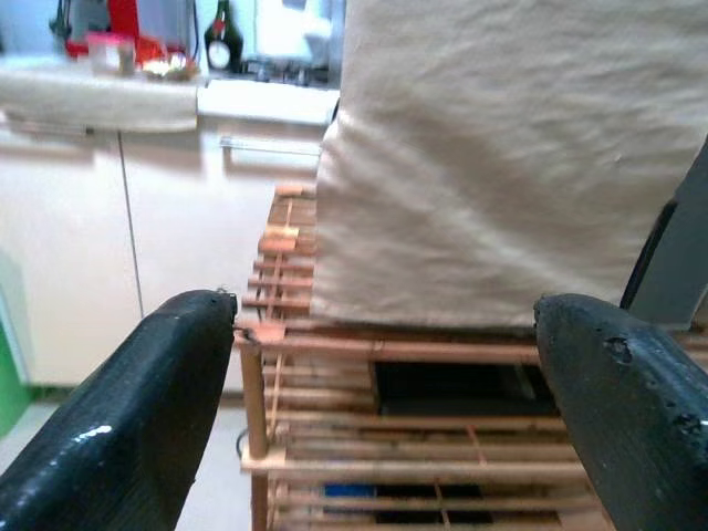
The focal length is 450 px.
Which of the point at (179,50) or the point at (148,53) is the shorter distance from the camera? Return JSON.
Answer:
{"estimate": "point at (148,53)"}
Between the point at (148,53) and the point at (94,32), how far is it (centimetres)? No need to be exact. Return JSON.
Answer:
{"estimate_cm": 44}
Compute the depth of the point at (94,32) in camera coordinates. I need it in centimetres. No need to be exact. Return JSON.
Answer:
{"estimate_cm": 116}
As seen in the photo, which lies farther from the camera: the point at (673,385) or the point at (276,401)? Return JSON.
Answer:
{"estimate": "point at (276,401)"}
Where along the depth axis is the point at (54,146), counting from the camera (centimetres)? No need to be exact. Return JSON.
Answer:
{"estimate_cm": 85}
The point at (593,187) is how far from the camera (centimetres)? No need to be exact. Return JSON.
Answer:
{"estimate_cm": 40}
